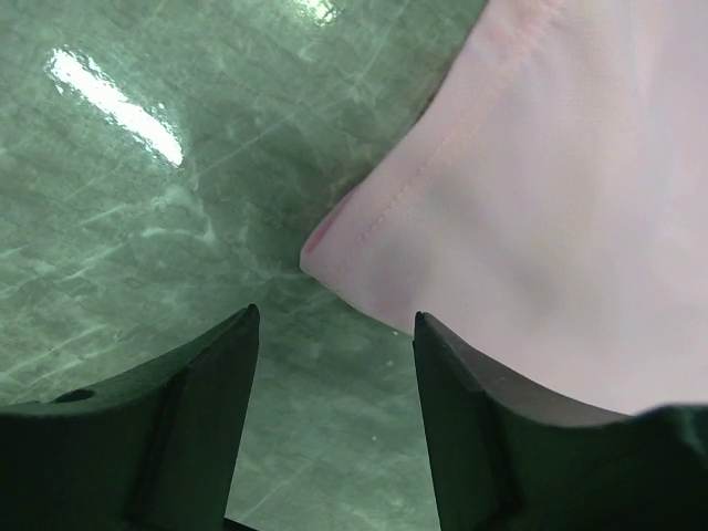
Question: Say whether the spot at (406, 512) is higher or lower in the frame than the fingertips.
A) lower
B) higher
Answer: A) lower

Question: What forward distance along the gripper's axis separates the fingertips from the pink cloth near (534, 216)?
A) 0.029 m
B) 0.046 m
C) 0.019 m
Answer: B) 0.046 m

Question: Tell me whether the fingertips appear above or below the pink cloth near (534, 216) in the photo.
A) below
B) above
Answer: A) below

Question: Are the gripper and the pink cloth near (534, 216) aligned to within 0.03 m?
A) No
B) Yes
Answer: A) No

